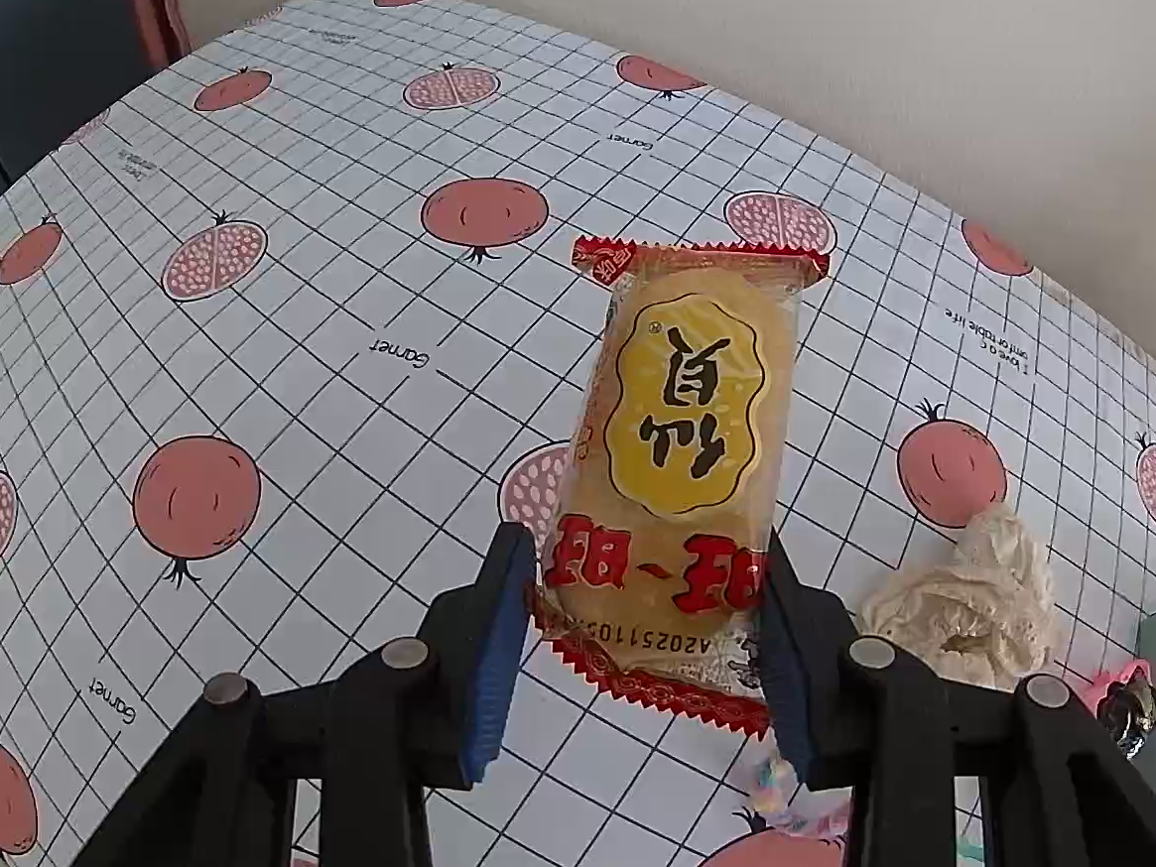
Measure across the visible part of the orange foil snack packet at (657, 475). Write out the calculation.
True size ≈ 3.8 cm
Edge pixels: (568, 464), (776, 491)
Size in pixels = √((776 − 568)² + (491 − 464)²) = 210 px
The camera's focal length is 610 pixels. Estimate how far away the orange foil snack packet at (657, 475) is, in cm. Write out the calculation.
Distance from the camera = focal length × true size ÷ size in pixels = 610 × 3.8 ÷ 210 = 11.0 cm
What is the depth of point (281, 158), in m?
0.344
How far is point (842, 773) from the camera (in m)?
0.063
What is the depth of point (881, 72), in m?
0.417
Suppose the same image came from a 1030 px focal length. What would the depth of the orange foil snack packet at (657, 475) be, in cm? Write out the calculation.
Distance from the camera = focal length × true size ÷ size in pixels = 1030 × 3.8 ÷ 210 = 18.6 cm
